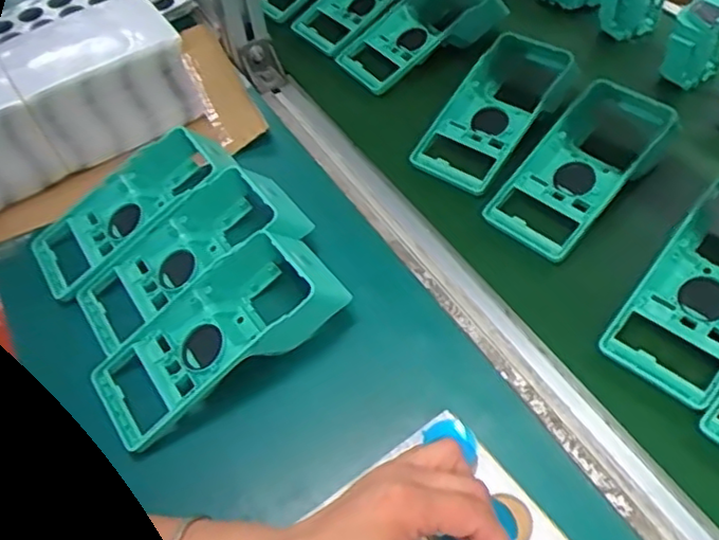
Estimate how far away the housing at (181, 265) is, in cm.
54.5
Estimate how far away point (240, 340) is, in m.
0.46
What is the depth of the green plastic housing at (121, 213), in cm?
57.4
